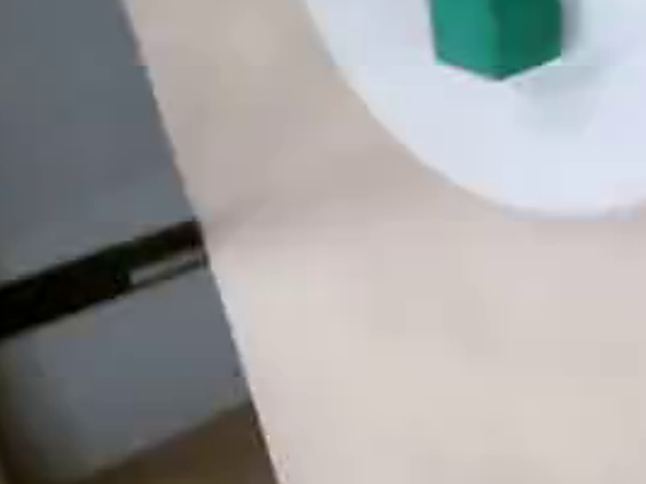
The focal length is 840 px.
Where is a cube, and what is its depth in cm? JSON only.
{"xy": [494, 15], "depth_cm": 15.1}
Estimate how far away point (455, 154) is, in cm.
19.2
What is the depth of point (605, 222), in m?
0.18
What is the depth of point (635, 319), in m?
0.18
